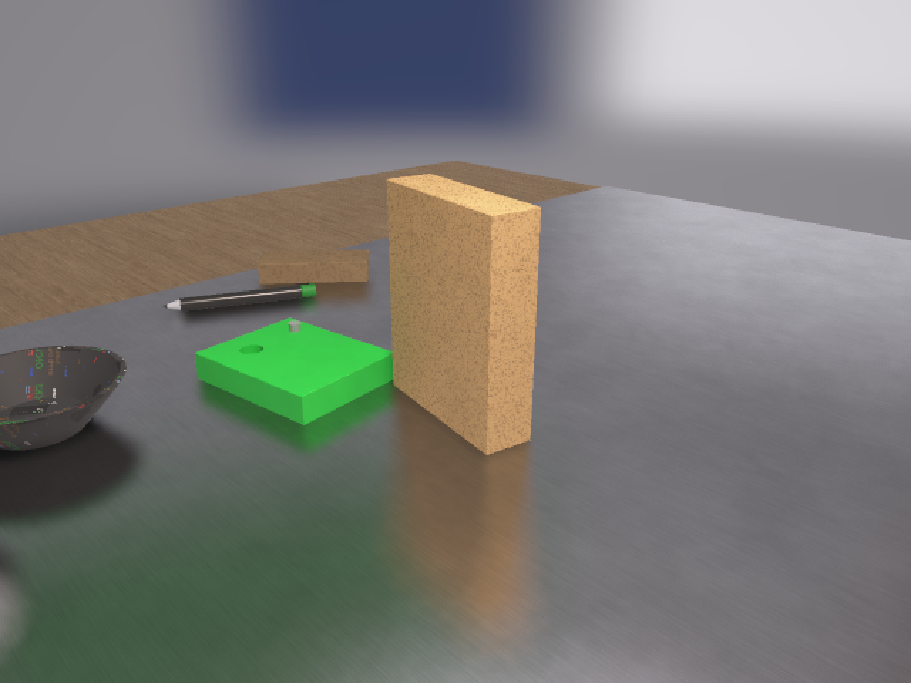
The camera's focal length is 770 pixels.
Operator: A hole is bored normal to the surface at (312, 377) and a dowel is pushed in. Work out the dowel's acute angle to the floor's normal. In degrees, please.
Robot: 0 degrees
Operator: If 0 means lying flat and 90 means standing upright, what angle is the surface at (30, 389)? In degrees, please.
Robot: 47 degrees
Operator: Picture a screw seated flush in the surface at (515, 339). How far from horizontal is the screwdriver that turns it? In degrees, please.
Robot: 0 degrees
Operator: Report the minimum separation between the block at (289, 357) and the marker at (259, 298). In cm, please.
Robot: 10.2 cm
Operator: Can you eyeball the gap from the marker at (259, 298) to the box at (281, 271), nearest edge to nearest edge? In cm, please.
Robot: 3.4 cm
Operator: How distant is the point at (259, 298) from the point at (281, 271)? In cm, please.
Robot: 6.2 cm
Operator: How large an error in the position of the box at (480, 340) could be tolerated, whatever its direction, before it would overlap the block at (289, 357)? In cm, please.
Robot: 0.7 cm
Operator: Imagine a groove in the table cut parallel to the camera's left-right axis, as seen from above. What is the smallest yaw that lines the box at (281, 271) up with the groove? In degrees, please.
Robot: 4 degrees
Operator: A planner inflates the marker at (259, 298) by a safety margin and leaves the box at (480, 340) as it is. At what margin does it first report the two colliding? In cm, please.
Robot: 21.2 cm
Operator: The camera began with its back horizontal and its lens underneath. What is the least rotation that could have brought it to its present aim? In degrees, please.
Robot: 67 degrees
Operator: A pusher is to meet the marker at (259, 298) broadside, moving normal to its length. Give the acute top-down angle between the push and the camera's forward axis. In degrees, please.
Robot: 20 degrees
